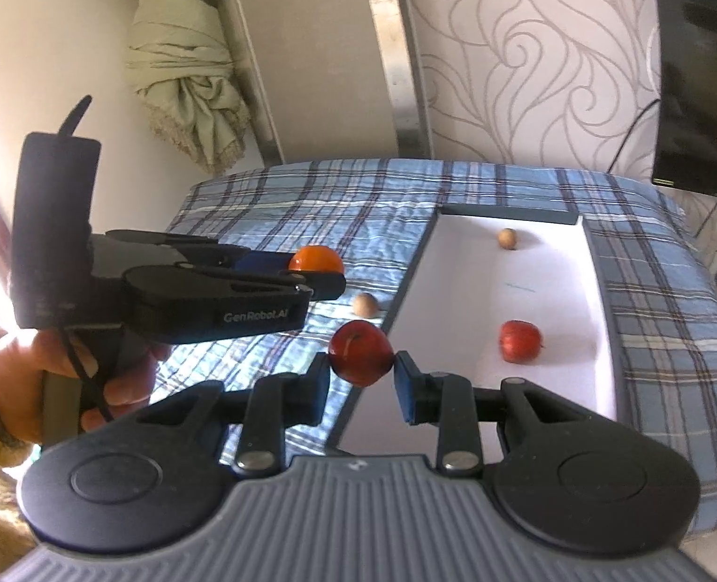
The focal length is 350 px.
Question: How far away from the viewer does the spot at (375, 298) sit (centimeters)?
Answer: 32.7 centimeters

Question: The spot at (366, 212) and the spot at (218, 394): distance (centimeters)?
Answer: 43.6 centimeters

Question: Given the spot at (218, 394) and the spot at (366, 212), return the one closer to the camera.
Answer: The spot at (218, 394)

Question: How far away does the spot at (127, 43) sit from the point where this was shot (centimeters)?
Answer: 47.7 centimeters

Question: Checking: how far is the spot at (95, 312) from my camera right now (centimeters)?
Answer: 10.5 centimeters

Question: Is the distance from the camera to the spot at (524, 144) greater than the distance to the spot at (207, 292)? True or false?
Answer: True

